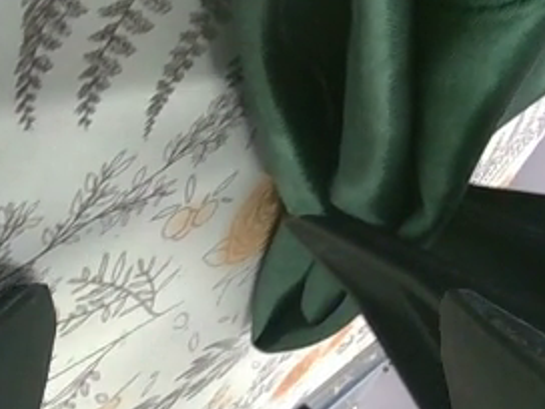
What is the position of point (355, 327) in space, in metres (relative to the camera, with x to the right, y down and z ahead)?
(0.049, 0.073, 0.466)

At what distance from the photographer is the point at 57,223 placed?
140mm

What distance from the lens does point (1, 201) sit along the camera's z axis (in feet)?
0.40

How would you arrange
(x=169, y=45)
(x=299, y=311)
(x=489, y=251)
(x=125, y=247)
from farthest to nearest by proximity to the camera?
1. (x=299, y=311)
2. (x=489, y=251)
3. (x=125, y=247)
4. (x=169, y=45)

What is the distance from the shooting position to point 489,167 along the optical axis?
1.502 ft

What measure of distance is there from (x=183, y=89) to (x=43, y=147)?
3.1 cm

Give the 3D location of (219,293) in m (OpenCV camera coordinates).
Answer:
(-0.016, 0.027, 0.235)

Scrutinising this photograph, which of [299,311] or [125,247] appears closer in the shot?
[125,247]

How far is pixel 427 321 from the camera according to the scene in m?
0.20

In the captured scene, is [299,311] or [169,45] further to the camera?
[299,311]

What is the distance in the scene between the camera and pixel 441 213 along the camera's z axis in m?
0.18

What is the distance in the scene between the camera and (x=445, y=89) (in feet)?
0.45

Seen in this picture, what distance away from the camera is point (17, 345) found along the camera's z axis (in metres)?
0.13

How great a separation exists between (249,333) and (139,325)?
97 millimetres

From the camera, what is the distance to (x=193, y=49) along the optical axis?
0.14 m

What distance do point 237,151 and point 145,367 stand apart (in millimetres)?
83

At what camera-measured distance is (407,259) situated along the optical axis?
7.48 inches

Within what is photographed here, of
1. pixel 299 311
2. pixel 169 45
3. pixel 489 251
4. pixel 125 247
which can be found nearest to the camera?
pixel 169 45

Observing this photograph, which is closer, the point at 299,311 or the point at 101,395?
the point at 101,395

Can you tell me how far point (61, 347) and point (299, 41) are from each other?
88 mm

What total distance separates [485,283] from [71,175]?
10.1 centimetres

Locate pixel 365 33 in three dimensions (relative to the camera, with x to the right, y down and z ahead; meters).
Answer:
(0.014, -0.025, 0.117)

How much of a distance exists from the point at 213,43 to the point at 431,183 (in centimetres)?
5.7
